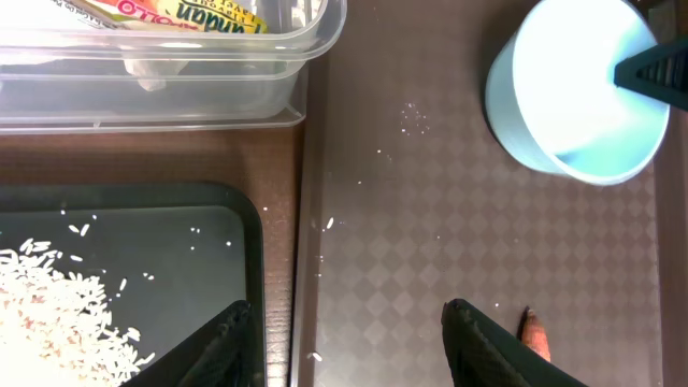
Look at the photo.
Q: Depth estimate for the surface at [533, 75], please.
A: about 25.0 cm
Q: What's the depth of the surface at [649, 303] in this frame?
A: about 27.1 cm
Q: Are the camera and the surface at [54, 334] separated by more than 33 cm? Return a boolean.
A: false
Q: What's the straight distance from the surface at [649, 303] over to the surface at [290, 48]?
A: about 32.9 cm
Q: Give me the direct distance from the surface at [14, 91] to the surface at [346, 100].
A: about 17.2 cm
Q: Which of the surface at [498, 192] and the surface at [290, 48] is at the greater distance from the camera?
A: the surface at [498, 192]
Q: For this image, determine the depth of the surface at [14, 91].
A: about 16.8 cm
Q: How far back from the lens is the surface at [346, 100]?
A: about 22.7 cm
